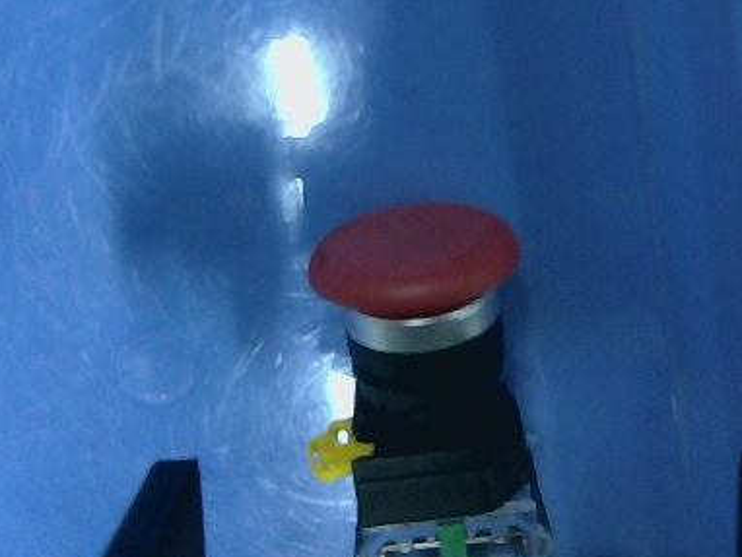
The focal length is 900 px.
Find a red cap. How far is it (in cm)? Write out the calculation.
Location: (420, 259)
Opposite edges: (311, 262), (517, 262)
Span in the image = 517 - 311 = 206 px
True span ≈ 3.9 cm
Depth = focal length · true span / span in the image = 900 · 3.9 / 206 = 17.0 cm
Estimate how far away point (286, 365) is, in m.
0.187
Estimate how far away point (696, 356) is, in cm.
18.6
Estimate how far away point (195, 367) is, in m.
0.189
